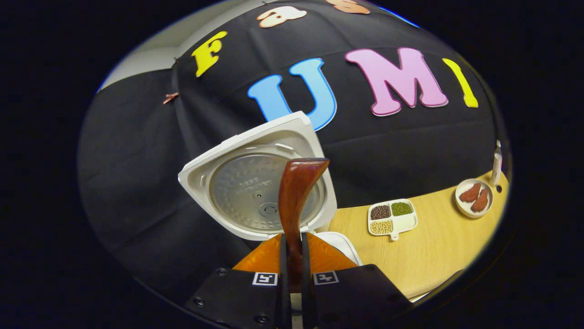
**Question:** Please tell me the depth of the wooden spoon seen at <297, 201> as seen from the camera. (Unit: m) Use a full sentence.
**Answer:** Seen from the camera, the wooden spoon seen at <297, 201> lies at a depth of 0.098 m.

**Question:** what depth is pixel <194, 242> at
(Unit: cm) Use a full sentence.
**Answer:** From where the picture was taken, pixel <194, 242> is about 60.3 cm away.

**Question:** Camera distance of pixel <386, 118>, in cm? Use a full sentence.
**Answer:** Pixel <386, 118> is at a depth of 41.8 cm.

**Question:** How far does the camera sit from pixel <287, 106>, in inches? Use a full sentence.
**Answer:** Seen from the camera, pixel <287, 106> lies at a depth of 21.0 in.

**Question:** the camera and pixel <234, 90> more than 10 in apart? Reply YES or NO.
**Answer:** YES

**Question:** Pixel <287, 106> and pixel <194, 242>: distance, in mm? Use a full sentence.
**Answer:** Measured point to point, pixel <287, 106> and pixel <194, 242> are 959 mm apart.

